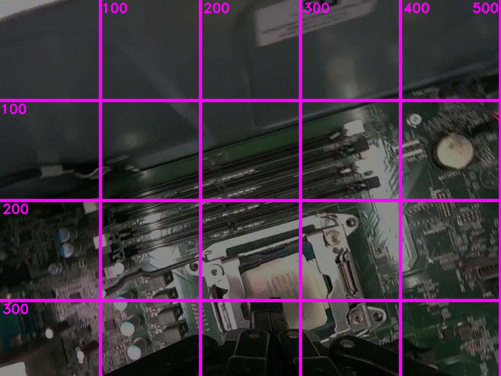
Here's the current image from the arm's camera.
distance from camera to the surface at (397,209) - 18 centimeters
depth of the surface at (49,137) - 11 centimeters
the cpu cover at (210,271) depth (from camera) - 17 centimeters
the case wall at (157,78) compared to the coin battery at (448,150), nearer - the case wall
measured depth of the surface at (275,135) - 18 centimeters
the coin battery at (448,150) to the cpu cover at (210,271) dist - 15 centimeters
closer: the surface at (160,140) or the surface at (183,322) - the surface at (160,140)
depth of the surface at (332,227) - 17 centimeters
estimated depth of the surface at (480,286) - 17 centimeters
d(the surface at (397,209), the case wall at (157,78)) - 15 centimeters
